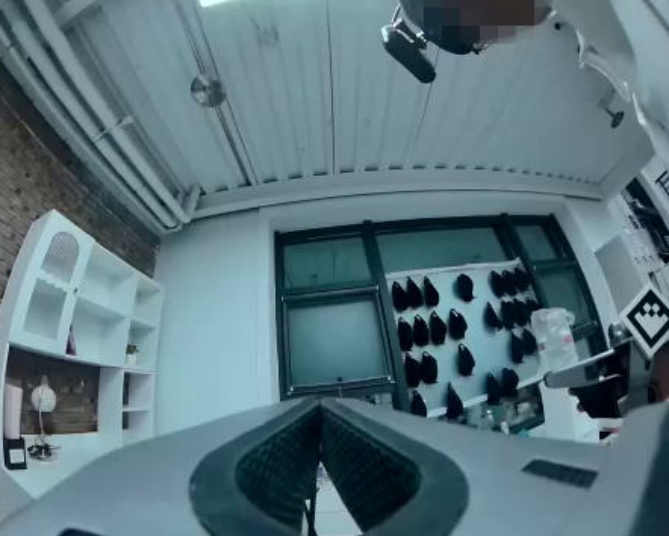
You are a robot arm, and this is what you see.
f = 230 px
Is the surface at (438, 220) nearer to the camera than the surface at (239, 191), or the other way round?
=> the surface at (239, 191)
What's the z-distance of the surface at (489, 273) from the camera? I need it in m. Roughly is fine.
=> 2.1 m
In this picture, how far from the camera is the surface at (326, 320)? I need it in m. Roughly is fine.
=> 1.9 m
The surface at (359, 200) is how far from the camera? I need it in m. Roughly is fine.
=> 2.1 m
How far does the surface at (264, 212) lie from the point of view of this shot? I need it in m. Roughly is fine.
=> 2.1 m
